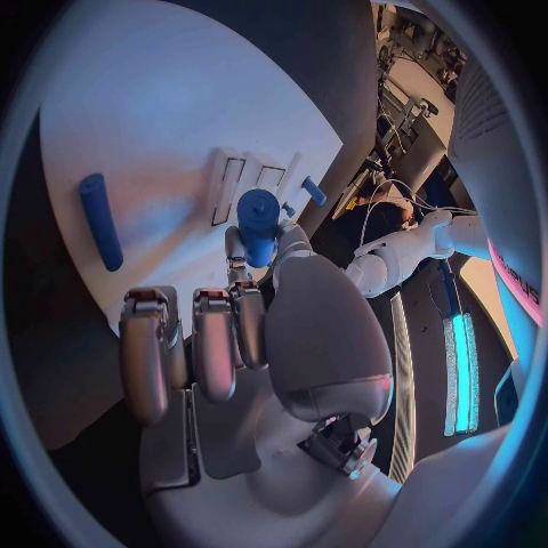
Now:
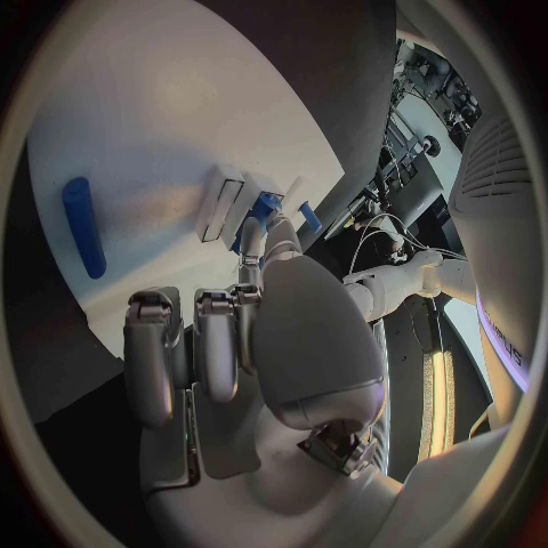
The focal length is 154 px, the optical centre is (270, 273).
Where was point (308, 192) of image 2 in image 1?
[309, 167]
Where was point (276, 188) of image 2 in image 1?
[277, 164]
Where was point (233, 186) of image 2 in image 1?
[236, 165]
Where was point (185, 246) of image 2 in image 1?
[196, 231]
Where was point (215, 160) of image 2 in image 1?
[216, 144]
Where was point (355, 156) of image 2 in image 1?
[352, 126]
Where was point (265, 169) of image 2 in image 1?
[264, 148]
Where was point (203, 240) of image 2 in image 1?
[213, 223]
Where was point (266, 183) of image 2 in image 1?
[267, 159]
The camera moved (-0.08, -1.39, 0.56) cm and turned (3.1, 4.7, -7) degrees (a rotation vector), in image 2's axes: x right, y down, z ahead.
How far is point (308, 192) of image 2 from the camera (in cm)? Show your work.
Same point in image 1: (309, 167)
Lens distortion: too large to triangulate
Depth by eye: about 22.1 cm
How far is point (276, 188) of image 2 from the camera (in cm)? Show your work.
Same point in image 1: (277, 164)
Lens distortion: too large to triangulate
Depth by eye: about 13.7 cm
